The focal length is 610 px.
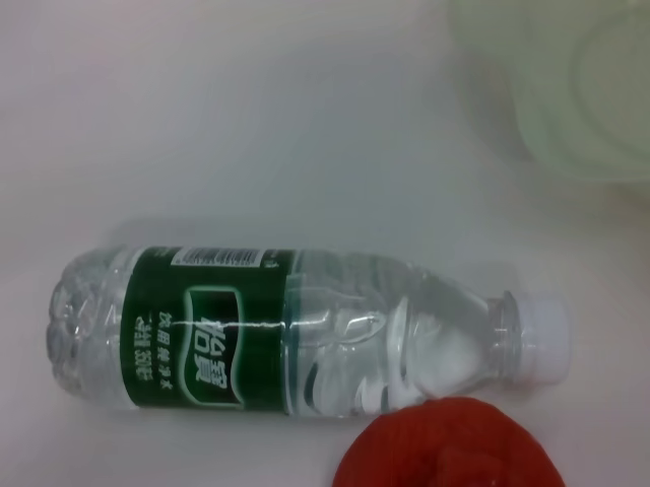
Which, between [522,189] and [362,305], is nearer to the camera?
[362,305]

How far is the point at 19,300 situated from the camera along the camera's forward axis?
0.275m

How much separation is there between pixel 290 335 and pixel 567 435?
115 millimetres

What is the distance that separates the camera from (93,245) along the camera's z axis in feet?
0.928

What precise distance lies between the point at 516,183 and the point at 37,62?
0.254 m

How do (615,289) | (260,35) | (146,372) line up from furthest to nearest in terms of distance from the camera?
(260,35) > (615,289) > (146,372)

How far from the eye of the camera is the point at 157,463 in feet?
0.795

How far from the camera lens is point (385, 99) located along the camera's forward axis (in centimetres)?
30.4

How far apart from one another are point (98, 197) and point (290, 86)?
0.108m

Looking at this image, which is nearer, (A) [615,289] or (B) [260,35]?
(A) [615,289]

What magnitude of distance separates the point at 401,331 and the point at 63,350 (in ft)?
0.372

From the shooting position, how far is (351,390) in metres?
0.209

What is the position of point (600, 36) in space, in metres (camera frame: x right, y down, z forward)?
(0.128, -0.100, 0.296)

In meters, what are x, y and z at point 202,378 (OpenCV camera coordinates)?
(-0.043, 0.045, 0.207)

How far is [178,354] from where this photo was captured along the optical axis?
205 mm

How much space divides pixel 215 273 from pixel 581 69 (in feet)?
0.649

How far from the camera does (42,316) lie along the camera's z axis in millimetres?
271

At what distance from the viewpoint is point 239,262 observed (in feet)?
0.719

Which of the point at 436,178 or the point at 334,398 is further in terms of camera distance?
the point at 436,178

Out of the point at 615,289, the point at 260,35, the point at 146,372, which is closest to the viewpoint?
the point at 146,372

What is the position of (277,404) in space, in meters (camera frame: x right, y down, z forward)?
(-0.019, 0.055, 0.212)

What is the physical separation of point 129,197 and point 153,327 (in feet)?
0.348

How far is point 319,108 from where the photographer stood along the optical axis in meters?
0.305
